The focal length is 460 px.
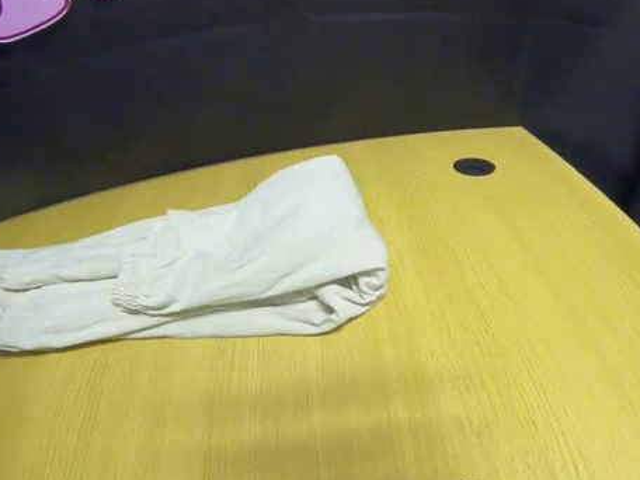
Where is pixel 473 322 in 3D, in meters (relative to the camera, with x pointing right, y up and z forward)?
(0.125, -0.074, 0.345)

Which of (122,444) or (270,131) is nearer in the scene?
(122,444)

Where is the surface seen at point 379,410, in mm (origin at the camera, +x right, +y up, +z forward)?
(41, -132, 286)

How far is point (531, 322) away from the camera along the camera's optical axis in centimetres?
33.4

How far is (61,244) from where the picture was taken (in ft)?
1.71

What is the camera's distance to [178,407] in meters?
0.31

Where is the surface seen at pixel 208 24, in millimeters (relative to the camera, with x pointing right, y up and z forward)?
(-141, 315, 500)

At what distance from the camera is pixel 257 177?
0.63m

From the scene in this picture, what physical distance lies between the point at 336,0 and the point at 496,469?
0.59 metres

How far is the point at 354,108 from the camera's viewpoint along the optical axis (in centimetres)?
63.6

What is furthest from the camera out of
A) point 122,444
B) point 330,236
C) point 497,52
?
point 497,52

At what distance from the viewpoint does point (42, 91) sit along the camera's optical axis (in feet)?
1.69

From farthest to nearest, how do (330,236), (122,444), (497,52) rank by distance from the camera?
(497,52) > (330,236) > (122,444)

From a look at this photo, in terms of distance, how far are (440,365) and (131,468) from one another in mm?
246

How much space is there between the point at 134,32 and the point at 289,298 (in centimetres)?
43.6

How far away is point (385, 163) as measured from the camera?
60.5 centimetres

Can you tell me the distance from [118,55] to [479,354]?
22.56 inches

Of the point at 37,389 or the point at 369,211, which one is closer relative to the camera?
the point at 37,389

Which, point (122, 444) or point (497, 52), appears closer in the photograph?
point (122, 444)

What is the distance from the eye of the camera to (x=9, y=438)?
291mm

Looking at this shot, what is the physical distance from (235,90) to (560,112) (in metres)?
0.52

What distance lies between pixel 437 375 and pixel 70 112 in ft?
1.98

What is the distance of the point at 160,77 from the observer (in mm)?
547
